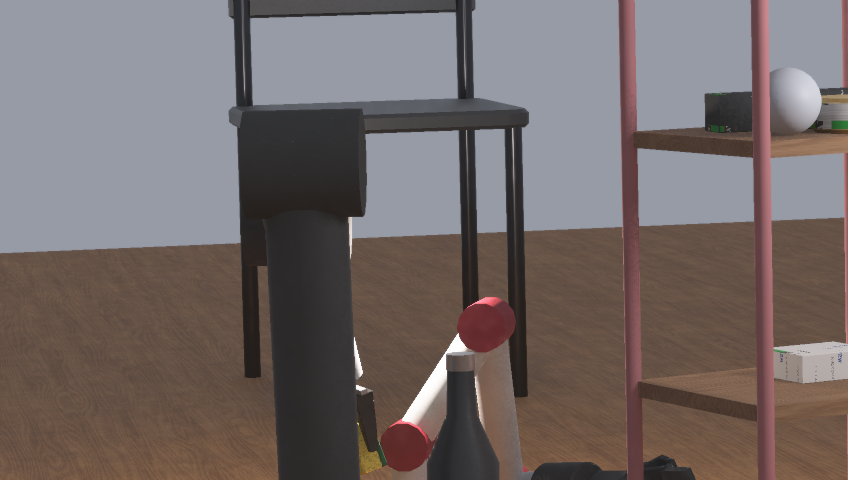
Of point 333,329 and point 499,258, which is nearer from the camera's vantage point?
point 333,329

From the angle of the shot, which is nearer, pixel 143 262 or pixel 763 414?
pixel 763 414

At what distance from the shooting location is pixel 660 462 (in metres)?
3.705

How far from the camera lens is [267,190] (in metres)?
3.041

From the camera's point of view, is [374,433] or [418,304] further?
[418,304]

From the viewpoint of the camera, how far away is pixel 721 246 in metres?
7.340

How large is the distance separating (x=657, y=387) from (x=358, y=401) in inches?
18.22

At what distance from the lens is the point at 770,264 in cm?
301.2

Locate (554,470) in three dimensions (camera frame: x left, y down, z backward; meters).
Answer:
(-0.156, 0.275, -3.747)

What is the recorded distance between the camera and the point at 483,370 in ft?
12.070

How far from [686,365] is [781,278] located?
1.342 metres

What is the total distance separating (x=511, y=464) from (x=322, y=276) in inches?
30.22

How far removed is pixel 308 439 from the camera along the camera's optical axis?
123.23 inches

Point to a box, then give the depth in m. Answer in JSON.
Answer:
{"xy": [811, 362], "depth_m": 3.181}

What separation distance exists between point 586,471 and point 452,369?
0.521m

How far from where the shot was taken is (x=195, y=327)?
19.803ft

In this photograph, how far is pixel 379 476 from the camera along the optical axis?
4.303 m

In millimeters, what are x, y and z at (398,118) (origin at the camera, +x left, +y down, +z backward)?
(40, -191, -4927)
